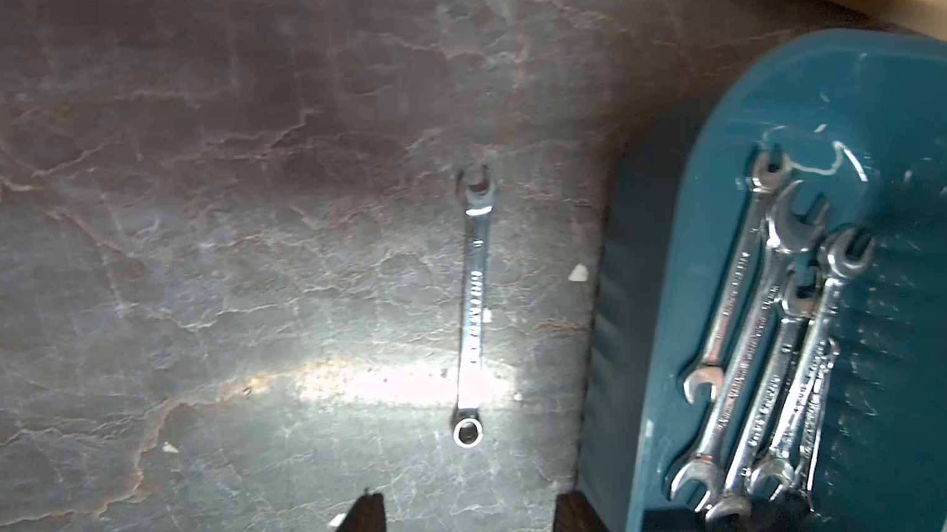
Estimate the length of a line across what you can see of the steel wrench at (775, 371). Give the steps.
Actual size ~ 12.4 cm
Opposite edges: (727, 514), (802, 294)
Apparent size = sqrt((802 - 727)**2 + (514 - 294)**2) = 232 px
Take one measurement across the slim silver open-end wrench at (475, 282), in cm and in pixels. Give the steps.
Actual size ~ 12.0 cm
Opposite edges: (471, 446), (478, 174)
Apparent size = sqrt((478 - 471)**2 + (446 - 174)**2) = 272 px
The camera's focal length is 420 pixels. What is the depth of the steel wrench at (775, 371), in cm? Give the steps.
Distance from the camera = focal length * actual size / apparent size = 420 * 12.4 / 232 = 22.4 cm
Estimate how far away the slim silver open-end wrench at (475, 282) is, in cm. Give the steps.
Distance from the camera = focal length * actual size / apparent size = 420 * 12.0 / 272 = 18.5 cm
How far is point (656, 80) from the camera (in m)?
0.185
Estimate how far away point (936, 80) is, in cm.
14.9
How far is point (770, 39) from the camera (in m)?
0.191
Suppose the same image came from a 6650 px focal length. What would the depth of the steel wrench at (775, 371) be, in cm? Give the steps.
Distance from the camera = focal length * actual size / apparent size = 6650 * 12.4 / 232 = 355.4 cm
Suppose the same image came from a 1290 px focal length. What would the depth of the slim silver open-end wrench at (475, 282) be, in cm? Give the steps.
Distance from the camera = focal length * actual size / apparent size = 1290 * 12.0 / 272 = 56.9 cm
